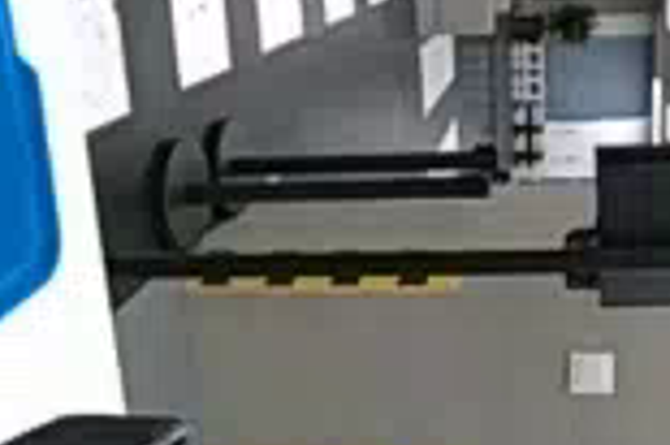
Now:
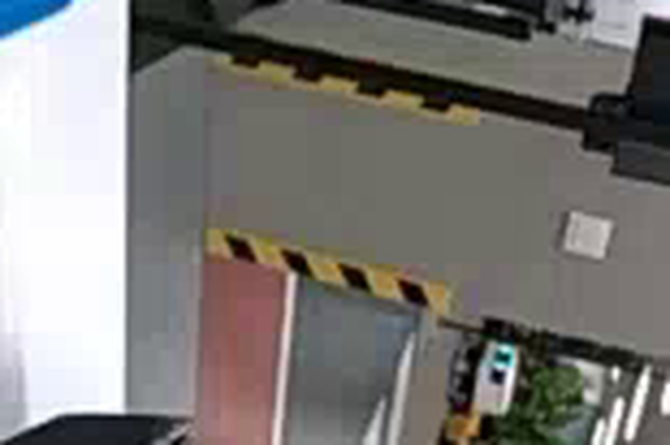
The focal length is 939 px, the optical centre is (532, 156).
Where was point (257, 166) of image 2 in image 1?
[246, 382]
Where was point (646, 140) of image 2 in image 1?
[627, 265]
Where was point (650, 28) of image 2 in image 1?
[603, 156]
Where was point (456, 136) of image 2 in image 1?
[439, 306]
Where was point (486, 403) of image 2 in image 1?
out of view
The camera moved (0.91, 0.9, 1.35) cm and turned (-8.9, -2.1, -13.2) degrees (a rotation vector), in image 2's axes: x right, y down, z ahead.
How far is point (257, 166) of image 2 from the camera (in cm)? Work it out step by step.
Match in image 1: (246, 382)
Lens distortion: small
Corrected for the turn = (246, 382) rotated by (8.9, 2.1, 13.2) degrees = (262, 167)
Shift in x = 262 - 257 = 5 px, too small to triangulate
Depth by eye ≈ 280.3 cm
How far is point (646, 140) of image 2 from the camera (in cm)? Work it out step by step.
Match in image 1: (627, 265)
Lens distortion: small
Corrected for the turn = (627, 265) rotated by (8.9, 2.1, 13.2) degrees = (650, 143)
Shift in x = 650 - 646 = 4 px, too small to triangulate
Depth by eye ≈ 180.3 cm
